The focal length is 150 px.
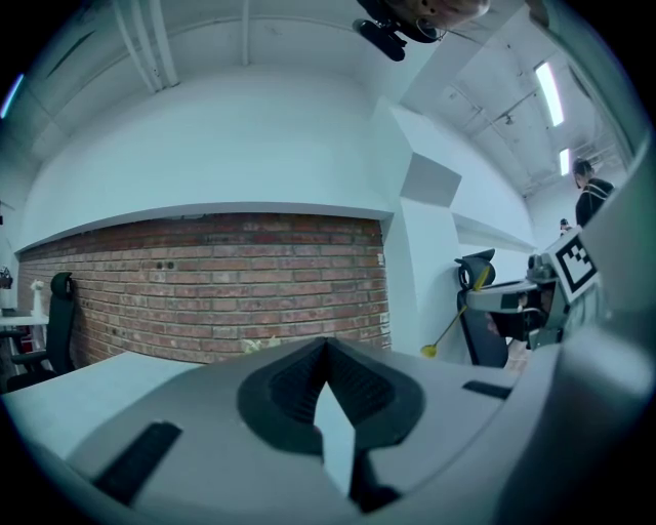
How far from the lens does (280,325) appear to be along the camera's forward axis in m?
0.613

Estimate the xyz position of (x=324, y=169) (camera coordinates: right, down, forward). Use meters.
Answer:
(-0.015, -0.424, 0.650)

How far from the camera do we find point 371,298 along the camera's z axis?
744mm

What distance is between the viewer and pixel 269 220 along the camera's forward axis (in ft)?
2.233

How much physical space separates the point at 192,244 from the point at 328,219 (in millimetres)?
662

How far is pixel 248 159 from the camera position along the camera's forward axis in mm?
566

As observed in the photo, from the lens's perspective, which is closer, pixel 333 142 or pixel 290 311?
pixel 290 311

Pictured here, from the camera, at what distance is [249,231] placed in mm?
650

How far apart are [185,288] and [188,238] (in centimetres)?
23.0

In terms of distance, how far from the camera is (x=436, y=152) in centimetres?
59.6

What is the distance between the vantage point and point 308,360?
84 millimetres

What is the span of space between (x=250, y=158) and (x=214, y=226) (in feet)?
1.138

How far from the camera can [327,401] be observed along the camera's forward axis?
14.63 inches

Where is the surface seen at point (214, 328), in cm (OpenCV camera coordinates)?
(-47.7, 28.3, 53.8)

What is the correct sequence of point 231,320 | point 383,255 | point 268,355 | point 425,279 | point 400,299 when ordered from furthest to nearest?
point 383,255 > point 400,299 > point 425,279 > point 231,320 > point 268,355

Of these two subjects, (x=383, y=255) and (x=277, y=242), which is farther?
(x=383, y=255)

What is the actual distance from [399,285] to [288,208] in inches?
24.14

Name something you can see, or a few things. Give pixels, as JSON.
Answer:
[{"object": "spoon", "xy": [428, 351]}]
